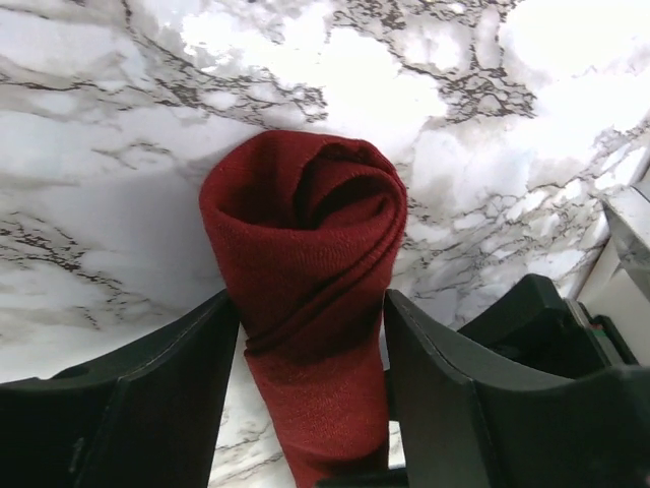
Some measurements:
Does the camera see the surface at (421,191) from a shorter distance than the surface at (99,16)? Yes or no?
no

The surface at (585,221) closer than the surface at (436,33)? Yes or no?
no

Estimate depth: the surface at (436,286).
0.222m

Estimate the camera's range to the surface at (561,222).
0.266m

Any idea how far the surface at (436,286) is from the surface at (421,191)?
0.064m

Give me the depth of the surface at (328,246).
0.119m

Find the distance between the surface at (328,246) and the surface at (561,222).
0.216m

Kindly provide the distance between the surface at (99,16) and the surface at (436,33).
0.112m

